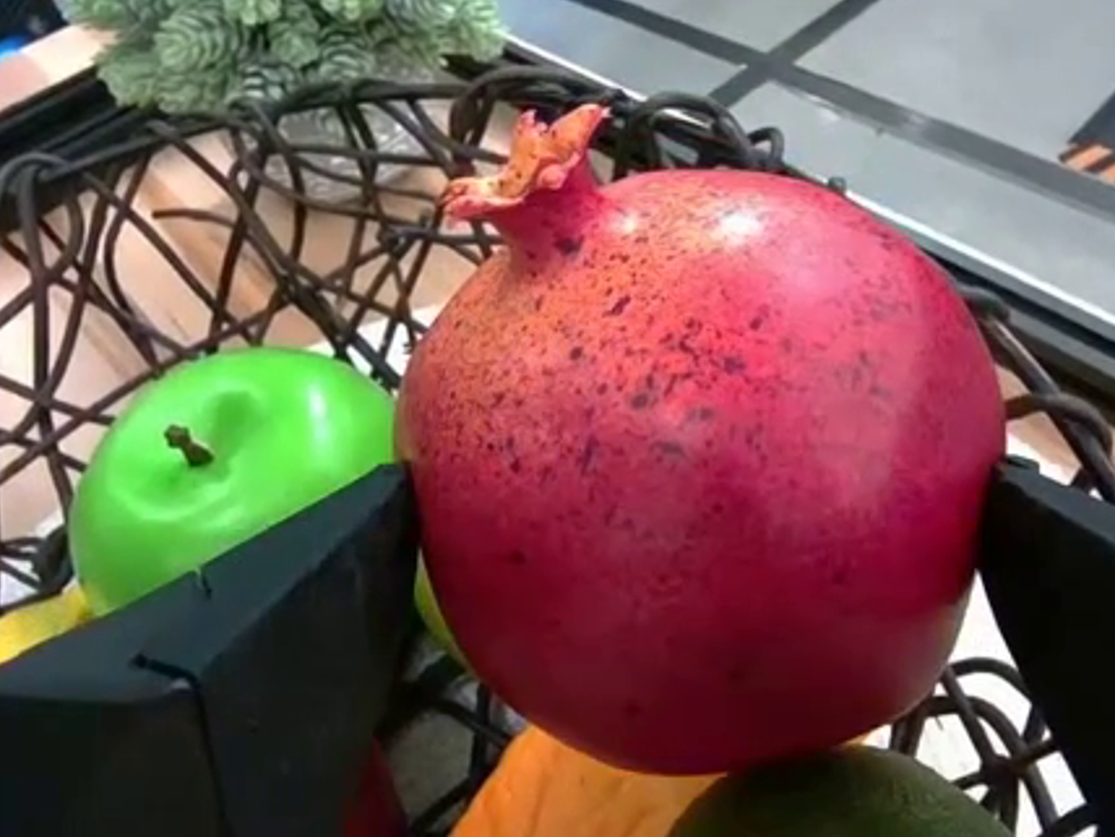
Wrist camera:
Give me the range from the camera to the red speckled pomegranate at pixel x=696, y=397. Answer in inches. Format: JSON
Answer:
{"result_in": 3.3}
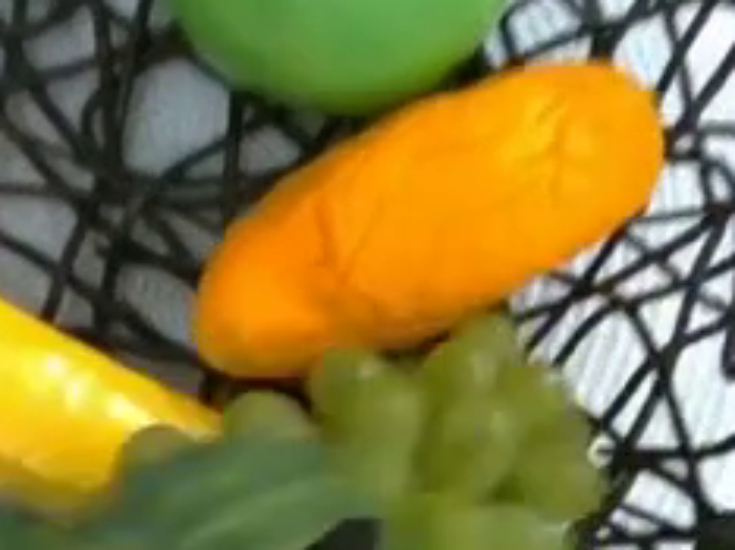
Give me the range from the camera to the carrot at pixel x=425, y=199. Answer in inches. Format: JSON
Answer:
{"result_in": 8.2}
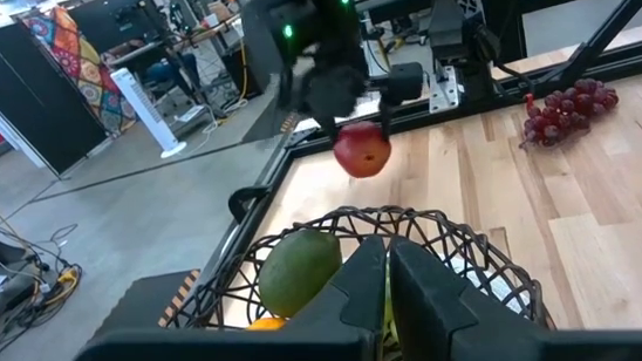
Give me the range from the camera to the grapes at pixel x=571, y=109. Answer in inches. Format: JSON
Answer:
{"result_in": 19.5}
